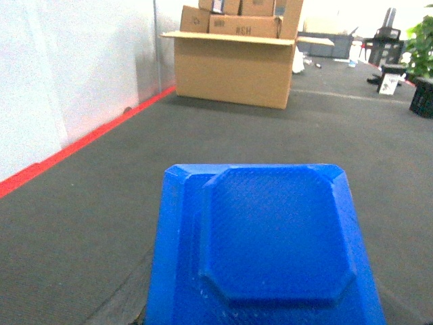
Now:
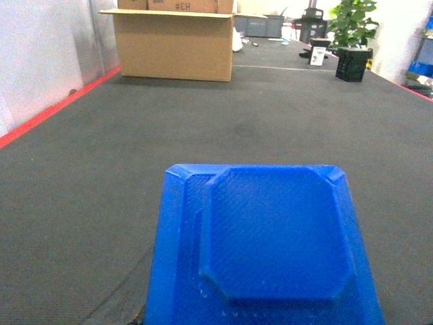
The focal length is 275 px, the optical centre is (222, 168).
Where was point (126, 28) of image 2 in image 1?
[186, 51]
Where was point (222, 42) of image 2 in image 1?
[281, 69]
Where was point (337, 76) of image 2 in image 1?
[411, 109]
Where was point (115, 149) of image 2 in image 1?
[152, 181]
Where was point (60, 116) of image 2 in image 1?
[110, 137]
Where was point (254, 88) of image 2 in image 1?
[311, 118]
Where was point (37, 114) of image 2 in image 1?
[90, 131]
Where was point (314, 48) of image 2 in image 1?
[386, 75]
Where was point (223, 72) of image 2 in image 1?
[279, 99]
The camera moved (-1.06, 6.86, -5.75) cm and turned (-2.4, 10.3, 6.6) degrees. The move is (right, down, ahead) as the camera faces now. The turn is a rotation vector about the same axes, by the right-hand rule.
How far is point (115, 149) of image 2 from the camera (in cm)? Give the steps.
Same point in image 1: (152, 181)
Lens distortion: small
Corrected for the turn = (152, 181) rotated by (2.4, -10.3, -6.6) degrees = (98, 181)
Shift in y = 181 - 149 = 32 px
Pixels from centre = 181 - 168 = 13 px
Depth = (focal length · move down - pixels from centre · move ahead) / shift = (275 · 6.86 - 13 · (-5.75)) / 32 = (1886.5 - (-74.75)) / 32 = 1961.25 / 32 = 61.3 cm
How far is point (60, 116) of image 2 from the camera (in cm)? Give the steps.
Same point in image 1: (110, 137)
Lens distortion: small
Corrected for the turn = (110, 137) rotated by (2.4, -10.3, -6.6) degrees = (42, 139)
Shift in y = 139 - 116 = 23 px
Pixels from centre = 139 - 168 = -29 px
Depth = (focal length · move down - pixels from centre · move ahead) / shift = (275 · 6.86 - (-29) · (-5.75)) / 23 = (1886.5 - 166.75) / 23 = 1719.75 / 23 = 74.8 cm
